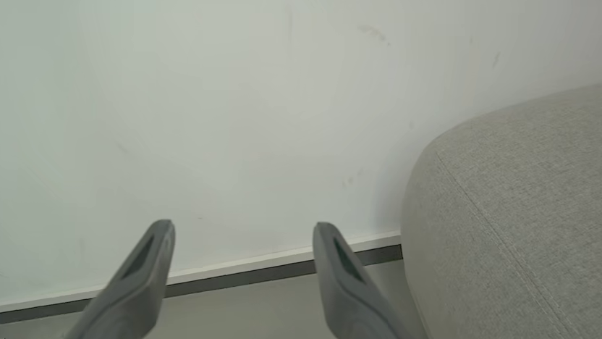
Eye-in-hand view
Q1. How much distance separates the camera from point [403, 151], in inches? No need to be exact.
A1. 24 inches.

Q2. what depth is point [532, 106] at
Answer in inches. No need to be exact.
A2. 16 inches.

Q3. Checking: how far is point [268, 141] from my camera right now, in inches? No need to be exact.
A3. 23 inches.

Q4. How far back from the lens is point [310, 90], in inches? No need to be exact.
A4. 22 inches.

